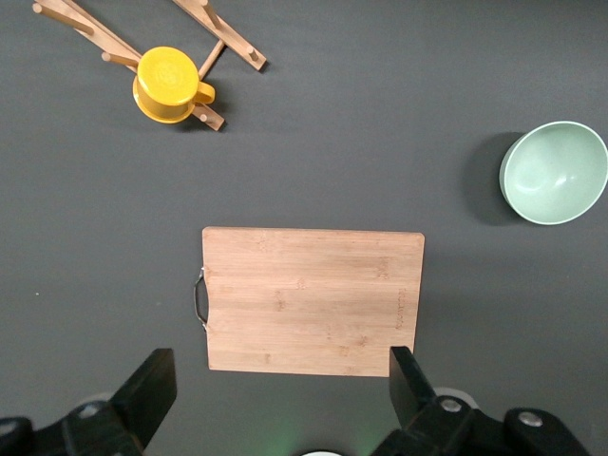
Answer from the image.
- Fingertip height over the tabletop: 15.5 inches.
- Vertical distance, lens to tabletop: 21.3 inches.
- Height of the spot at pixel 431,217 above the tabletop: 0.0 inches.
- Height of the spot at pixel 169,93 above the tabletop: 4.1 inches.
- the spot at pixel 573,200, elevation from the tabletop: 1.4 inches.
